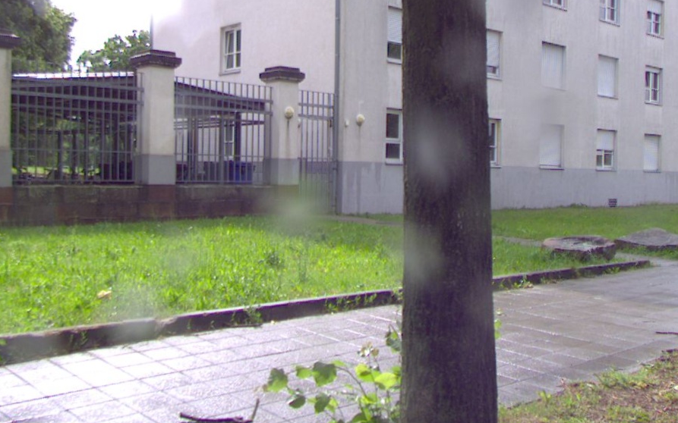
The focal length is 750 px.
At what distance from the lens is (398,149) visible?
21.0m

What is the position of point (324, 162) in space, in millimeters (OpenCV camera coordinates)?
(-390, -1266, 20018)

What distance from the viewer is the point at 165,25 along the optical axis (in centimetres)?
2616

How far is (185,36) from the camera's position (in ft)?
82.7

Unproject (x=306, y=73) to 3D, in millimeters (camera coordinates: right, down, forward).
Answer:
(-902, -3631, 20481)

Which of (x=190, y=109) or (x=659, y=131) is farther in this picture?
(x=659, y=131)

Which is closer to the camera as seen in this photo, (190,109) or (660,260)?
(660,260)

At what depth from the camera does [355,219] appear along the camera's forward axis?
702 inches

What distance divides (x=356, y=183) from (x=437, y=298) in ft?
38.9

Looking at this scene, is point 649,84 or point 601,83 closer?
point 601,83

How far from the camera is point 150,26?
2682cm

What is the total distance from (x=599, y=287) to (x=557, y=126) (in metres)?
18.2

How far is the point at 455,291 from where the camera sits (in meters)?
8.55

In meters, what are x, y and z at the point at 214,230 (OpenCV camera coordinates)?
(-2.29, 0.34, 13.75)

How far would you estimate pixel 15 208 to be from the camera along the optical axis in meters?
13.9

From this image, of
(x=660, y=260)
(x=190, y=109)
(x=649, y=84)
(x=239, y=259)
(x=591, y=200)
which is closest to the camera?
(x=239, y=259)

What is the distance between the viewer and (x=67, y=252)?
10512 mm

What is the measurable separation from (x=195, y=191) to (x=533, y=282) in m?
9.08

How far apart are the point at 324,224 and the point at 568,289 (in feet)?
24.3

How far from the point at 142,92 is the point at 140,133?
33.1 inches

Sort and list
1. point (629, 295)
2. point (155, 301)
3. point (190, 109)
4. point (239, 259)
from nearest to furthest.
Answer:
point (155, 301), point (629, 295), point (239, 259), point (190, 109)

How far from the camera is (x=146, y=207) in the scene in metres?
15.7

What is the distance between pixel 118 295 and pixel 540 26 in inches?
837
